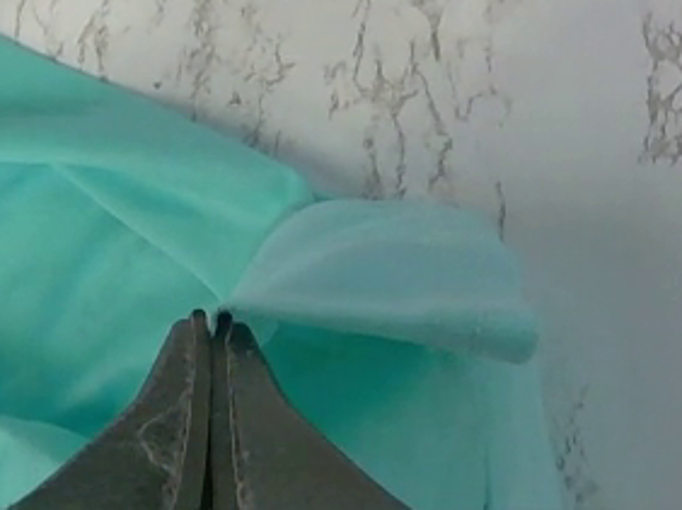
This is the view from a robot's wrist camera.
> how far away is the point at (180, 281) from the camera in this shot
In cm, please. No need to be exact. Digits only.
37
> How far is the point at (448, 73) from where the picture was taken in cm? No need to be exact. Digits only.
34
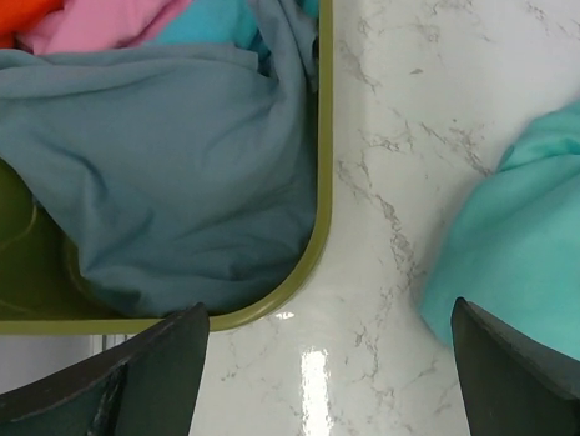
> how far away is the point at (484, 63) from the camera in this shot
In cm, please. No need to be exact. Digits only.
47
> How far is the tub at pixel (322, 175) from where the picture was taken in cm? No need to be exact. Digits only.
29
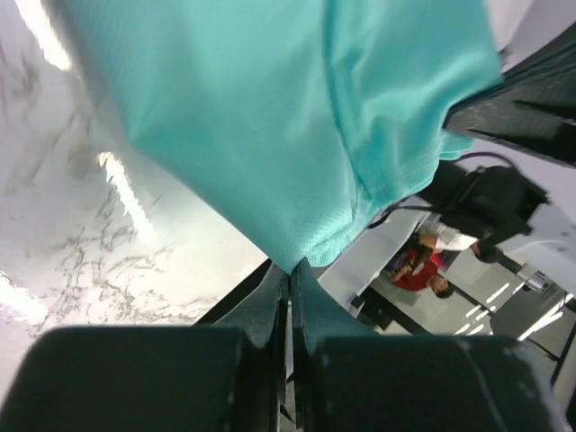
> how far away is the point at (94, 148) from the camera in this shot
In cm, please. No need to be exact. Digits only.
11
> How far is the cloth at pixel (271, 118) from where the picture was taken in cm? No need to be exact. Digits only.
15
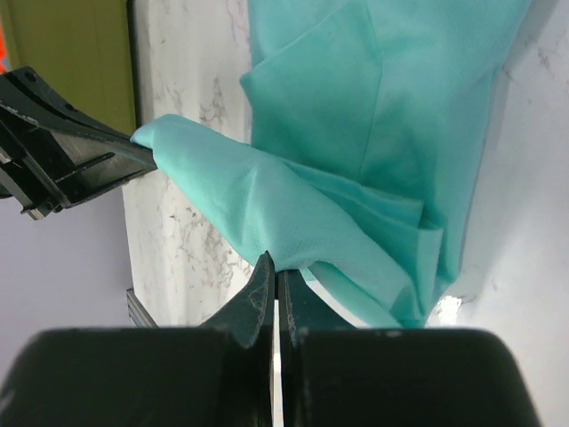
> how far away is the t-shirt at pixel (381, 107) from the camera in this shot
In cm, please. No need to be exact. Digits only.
21
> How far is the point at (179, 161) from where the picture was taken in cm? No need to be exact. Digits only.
21
